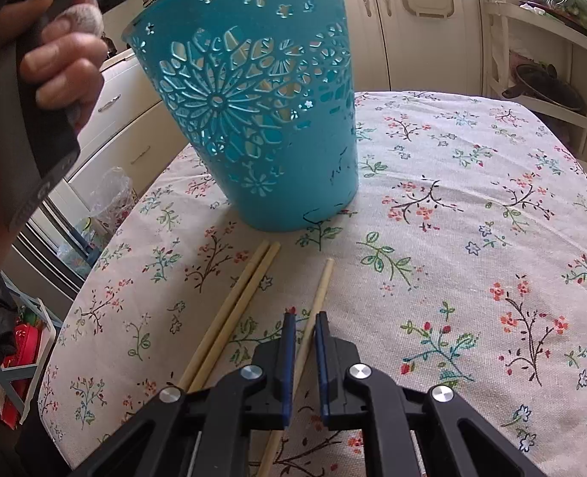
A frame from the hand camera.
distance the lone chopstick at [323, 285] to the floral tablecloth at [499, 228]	4.7 inches
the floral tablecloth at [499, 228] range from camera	5.1 inches
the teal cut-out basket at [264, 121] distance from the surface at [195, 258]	4.5 inches
